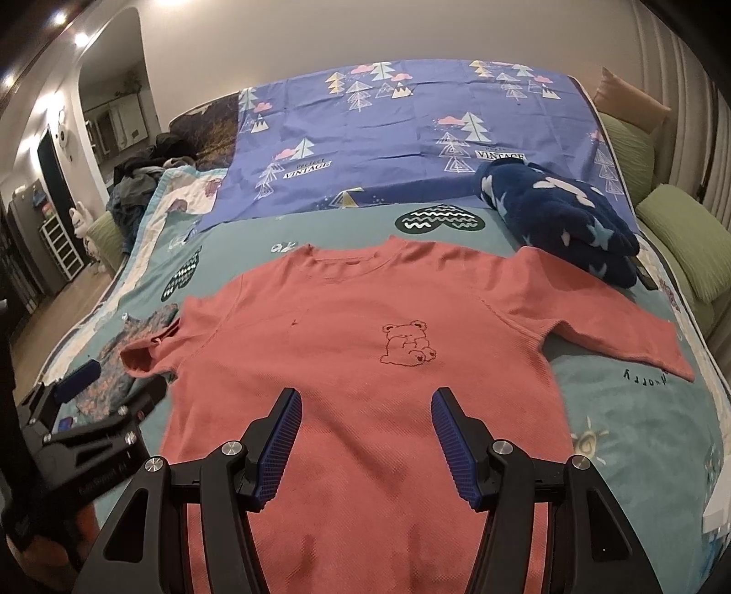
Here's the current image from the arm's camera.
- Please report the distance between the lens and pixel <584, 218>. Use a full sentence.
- Seen from the camera, pixel <584, 218> lies at a depth of 9.7 inches.
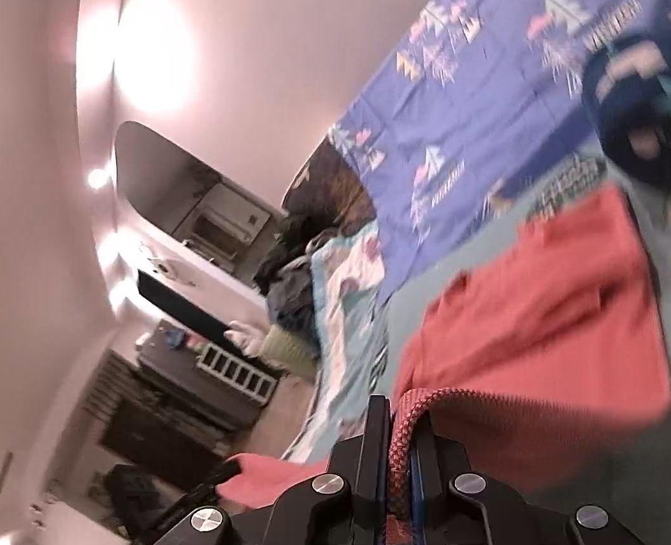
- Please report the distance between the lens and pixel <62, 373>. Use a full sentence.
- Seen from the camera, pixel <62, 373> lies at a depth of 143.5 inches.
